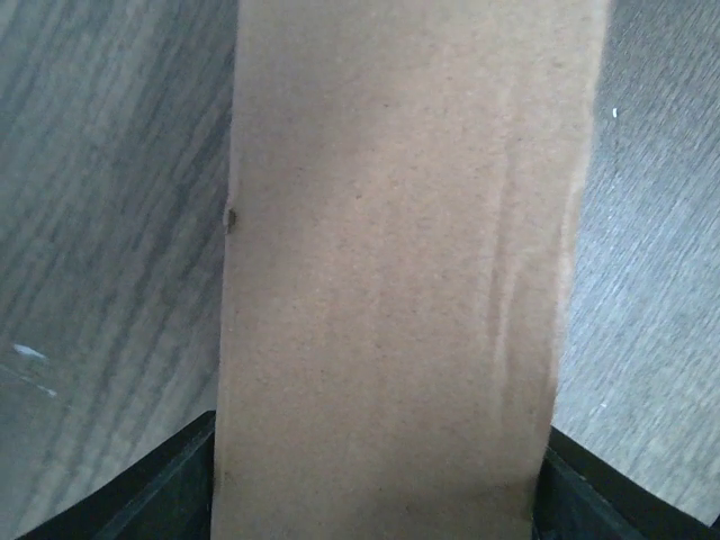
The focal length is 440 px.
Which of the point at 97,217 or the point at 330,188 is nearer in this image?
the point at 330,188

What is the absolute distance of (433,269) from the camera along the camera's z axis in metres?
0.067

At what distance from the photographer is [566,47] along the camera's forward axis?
0.208 ft

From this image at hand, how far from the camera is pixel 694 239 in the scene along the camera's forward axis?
0.157 m

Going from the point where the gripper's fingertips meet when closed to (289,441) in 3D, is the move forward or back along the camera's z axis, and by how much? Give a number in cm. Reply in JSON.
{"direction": "back", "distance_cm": 2.5}

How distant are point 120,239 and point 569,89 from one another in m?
0.152

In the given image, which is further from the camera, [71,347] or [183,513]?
[71,347]

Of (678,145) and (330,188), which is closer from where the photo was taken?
(330,188)

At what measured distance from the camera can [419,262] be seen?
0.219 feet

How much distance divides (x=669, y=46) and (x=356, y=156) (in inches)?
5.78

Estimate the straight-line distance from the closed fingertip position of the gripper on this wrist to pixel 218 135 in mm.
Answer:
114

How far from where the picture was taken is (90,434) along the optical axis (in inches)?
6.62

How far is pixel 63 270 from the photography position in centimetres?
16.0

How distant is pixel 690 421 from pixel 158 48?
0.237m

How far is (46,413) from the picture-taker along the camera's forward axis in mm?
167

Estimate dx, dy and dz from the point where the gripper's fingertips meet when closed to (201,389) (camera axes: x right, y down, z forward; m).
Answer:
(-0.062, 0.009, 0.070)

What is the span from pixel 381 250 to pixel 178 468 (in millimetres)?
46

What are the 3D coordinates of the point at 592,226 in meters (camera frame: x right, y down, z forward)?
(0.081, -0.017, 0.156)

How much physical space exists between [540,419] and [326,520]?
0.126 feet

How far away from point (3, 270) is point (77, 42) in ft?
0.282

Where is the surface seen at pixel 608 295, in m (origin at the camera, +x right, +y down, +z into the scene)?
(0.089, 0.008, 0.160)

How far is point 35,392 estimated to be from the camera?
16.6 cm

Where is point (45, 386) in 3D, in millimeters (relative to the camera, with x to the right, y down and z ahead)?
(-121, 43, 166)

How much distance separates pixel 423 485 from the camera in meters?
0.070

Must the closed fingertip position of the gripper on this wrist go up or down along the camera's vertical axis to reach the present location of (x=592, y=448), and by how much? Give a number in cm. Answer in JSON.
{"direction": "down", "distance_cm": 3.2}
